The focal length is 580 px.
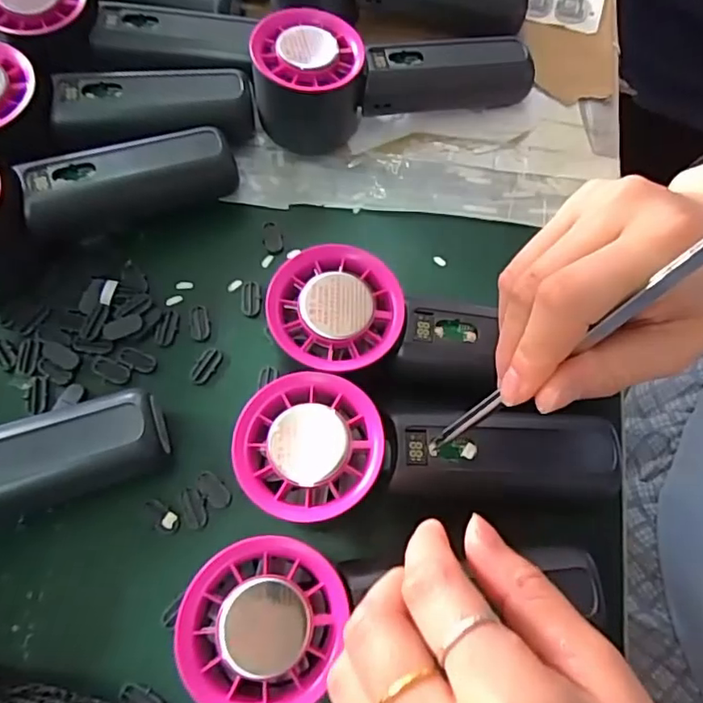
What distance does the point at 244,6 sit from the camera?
376mm

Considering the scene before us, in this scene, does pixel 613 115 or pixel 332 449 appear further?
pixel 613 115

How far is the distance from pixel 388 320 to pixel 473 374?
4.7 centimetres

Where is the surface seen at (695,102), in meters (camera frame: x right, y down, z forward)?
(0.328, -0.237, 0.526)

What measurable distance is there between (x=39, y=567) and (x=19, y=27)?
27.0 cm

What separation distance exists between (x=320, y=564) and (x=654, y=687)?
21.7 cm

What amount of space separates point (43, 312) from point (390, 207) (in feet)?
0.62

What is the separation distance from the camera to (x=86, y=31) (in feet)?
1.06

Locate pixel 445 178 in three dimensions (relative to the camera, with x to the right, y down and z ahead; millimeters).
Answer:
(55, -100, 329)

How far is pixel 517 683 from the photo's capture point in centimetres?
13.7

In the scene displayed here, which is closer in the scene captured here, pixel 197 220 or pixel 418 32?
pixel 197 220

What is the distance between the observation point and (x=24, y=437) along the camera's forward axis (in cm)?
25.2

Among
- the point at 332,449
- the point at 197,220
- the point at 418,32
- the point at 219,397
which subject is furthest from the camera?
the point at 418,32

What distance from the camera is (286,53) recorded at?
0.952 ft

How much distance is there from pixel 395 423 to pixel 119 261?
0.585 ft

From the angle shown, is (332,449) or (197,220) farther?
(197,220)

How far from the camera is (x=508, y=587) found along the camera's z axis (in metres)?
0.18

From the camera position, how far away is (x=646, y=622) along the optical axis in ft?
0.97

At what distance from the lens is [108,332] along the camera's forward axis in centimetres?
29.8

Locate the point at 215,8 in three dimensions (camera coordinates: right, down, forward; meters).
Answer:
(-0.080, -0.204, 0.344)

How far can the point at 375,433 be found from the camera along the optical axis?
0.758 ft

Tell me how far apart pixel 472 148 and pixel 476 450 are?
18.7 centimetres

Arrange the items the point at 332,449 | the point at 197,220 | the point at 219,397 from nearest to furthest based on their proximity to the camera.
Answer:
the point at 332,449 < the point at 219,397 < the point at 197,220
